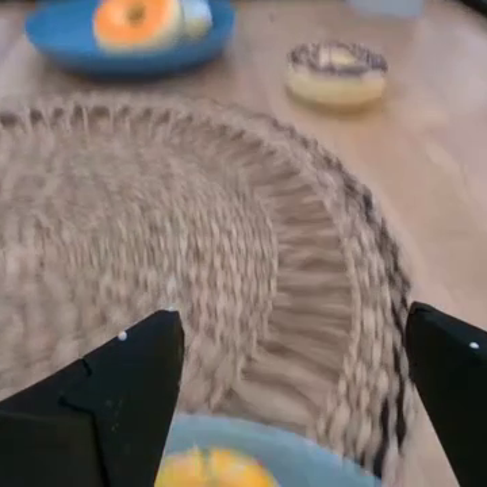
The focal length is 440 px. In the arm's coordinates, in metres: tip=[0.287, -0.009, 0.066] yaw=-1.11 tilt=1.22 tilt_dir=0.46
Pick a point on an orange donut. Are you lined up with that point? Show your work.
Orange donut: pixel (135, 25)
Where the gripper would land if lowered straight down: (284, 439)
Error right in the image: about -0.112 m
Error up in the image: about 0.335 m
Image right, in the arm's axes = (cos(yaw), sin(yaw)) = (cos(-1.11), sin(-1.11)) = (0.445, -0.896)
Image up, in the arm's axes = (-sin(yaw), cos(yaw)) = (0.896, 0.445)
Move = error right * image right + error up * image up = -0.112 * (0.445, -0.896) + 0.335 * (0.896, 0.445) = (0.250, 0.249) m
Goal = tip + move = (0.287, -0.009) + (0.250, 0.249) = (0.537, 0.240) m
Length of the move = sqrt(0.250^2 + 0.249^2) = 0.353 m
Lined up (within 0.02 m)? 0.353 >= 0.02, so no
